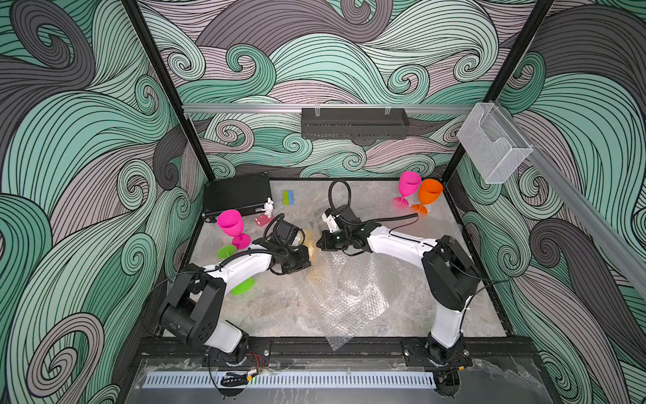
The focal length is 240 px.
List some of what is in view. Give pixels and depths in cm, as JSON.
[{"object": "bubble wrapped orange glass", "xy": [430, 191], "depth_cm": 97.9}, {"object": "black ribbed case", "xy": [248, 192], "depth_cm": 119.7}, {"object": "white slotted cable duct", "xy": [418, 379], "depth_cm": 71.0}]
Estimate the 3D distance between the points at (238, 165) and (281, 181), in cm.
22.5
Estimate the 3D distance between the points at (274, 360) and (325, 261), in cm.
33.4
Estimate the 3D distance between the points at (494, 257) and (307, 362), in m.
0.785
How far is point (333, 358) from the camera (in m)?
0.741
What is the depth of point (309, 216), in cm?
108.4
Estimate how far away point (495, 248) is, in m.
0.936
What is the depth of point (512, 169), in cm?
79.6
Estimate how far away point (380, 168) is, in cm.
123.2
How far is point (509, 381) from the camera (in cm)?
70.1
